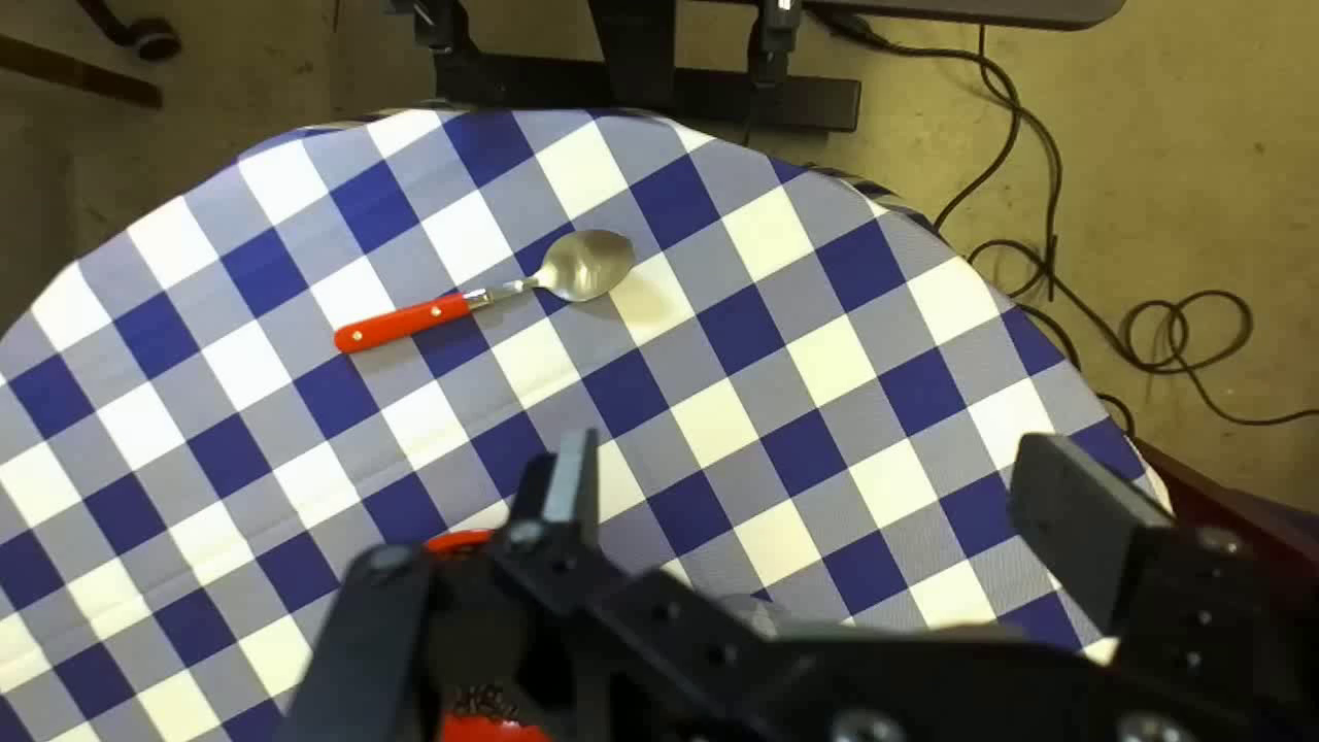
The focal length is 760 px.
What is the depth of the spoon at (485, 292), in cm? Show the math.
Physical span: about 18.8 cm
Edges: (334, 336), (632, 251)
Span in pixels = sqrt((632 - 334)^2 + (336 - 251)^2) = 310 px
Distance from the camera = focal length * physical span / span in pixels = 760 * 18.8 / 310 = 46.1 cm
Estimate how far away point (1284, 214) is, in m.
1.217
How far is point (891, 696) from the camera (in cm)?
8.5
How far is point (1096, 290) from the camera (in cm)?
124.4
